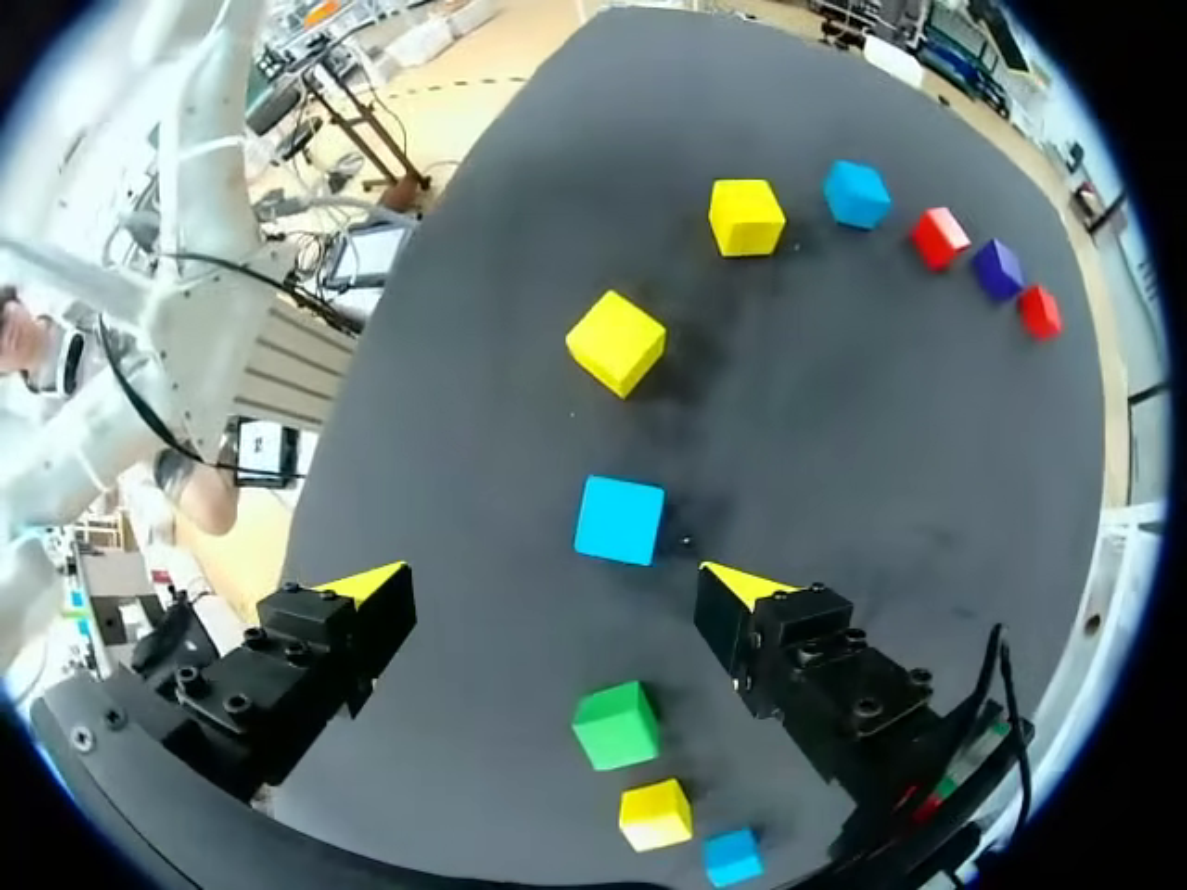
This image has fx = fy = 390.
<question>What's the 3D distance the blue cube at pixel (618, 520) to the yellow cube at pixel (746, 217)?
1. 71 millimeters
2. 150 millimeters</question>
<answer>2</answer>
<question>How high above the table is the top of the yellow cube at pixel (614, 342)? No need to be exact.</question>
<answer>30 millimeters</answer>
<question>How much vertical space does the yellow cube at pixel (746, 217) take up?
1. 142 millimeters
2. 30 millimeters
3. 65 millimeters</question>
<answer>2</answer>
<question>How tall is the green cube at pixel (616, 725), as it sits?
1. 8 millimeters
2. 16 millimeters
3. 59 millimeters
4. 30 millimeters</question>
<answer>4</answer>
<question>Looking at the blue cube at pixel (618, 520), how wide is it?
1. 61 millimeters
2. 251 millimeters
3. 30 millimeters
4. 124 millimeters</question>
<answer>3</answer>
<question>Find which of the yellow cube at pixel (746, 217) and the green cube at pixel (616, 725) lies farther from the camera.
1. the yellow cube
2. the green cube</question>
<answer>1</answer>
